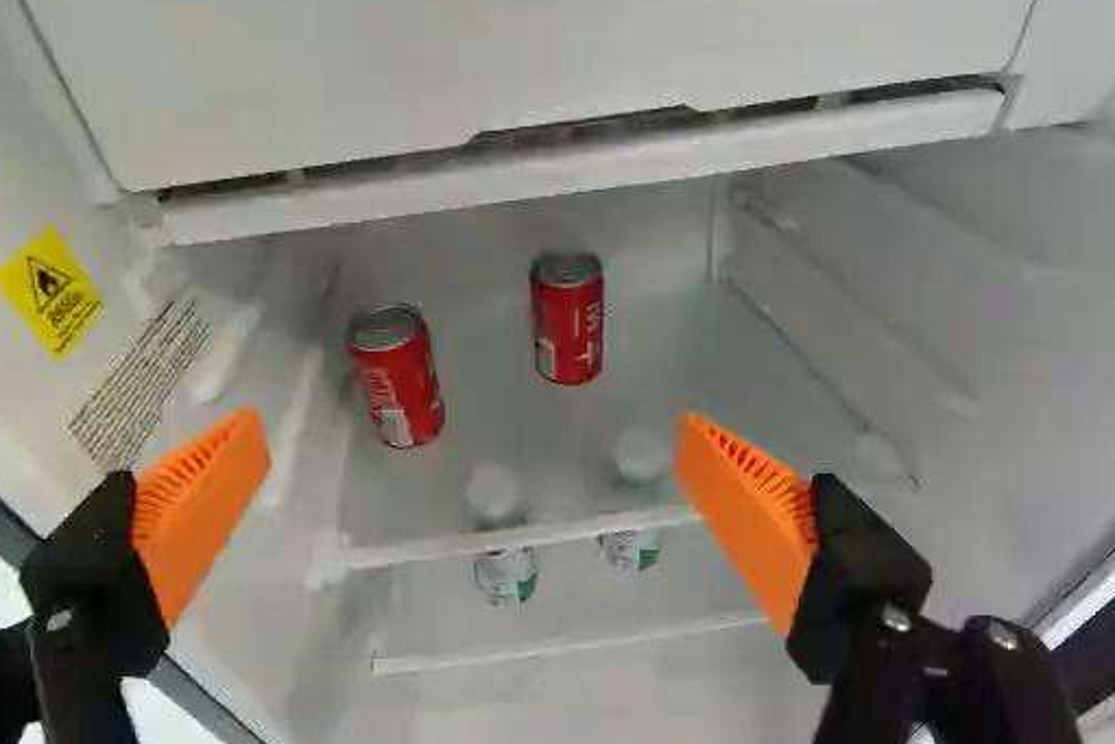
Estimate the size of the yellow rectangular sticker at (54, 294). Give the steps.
Real span: about 3.1 cm
Edges: (21, 252), (84, 332)
Span in the image = sqrt((84 - 21)^2 + (332 - 252)^2) = 102 px
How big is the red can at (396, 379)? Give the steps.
Real span: about 10.5 cm
Edges: (383, 309), (410, 446)
Span in the image = sqrt((410 - 383)^2 + (446 - 309)^2) = 140 px
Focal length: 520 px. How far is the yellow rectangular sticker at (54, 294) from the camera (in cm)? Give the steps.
Distance = focal length * real span / span in the image = 520 * 3.1 / 102 = 15.8 cm
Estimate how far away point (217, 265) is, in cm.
26.0
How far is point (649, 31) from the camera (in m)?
0.173
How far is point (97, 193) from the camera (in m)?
0.182
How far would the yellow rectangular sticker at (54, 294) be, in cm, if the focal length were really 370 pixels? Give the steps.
Distance = focal length * real span / span in the image = 370 * 3.1 / 102 = 11.2 cm
